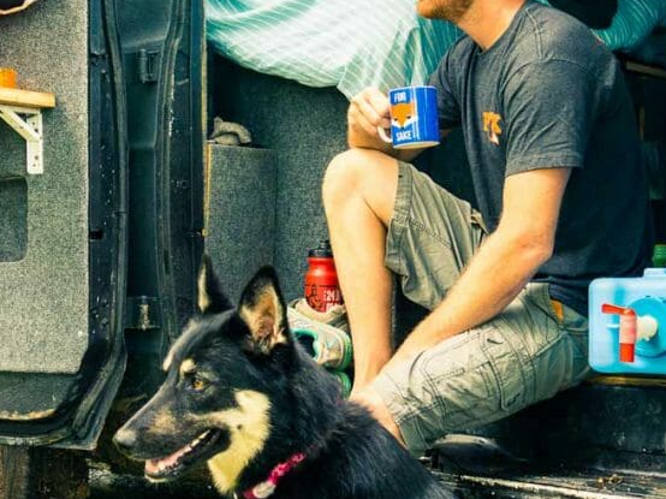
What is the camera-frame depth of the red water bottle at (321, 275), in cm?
387.3
